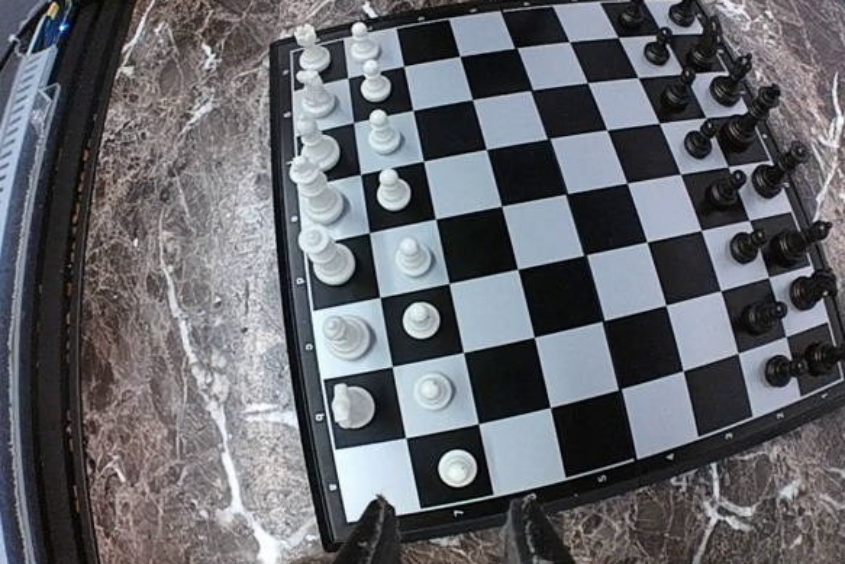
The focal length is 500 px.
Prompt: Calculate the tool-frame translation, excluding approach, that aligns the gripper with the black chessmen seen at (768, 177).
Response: right 16.6 centimeters, up 3.5 centimeters

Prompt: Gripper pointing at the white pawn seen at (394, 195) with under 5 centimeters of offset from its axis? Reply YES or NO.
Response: YES

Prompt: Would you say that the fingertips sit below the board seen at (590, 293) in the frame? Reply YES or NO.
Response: YES

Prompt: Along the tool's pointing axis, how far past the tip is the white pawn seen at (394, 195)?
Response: 15.5 centimeters

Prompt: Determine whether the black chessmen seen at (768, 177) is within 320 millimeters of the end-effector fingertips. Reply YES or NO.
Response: YES

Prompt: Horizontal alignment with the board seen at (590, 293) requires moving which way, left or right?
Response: right

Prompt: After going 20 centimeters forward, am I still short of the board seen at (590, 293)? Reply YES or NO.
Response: NO

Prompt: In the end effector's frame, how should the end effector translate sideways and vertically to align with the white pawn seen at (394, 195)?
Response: left 2.6 centimeters, up 2.1 centimeters

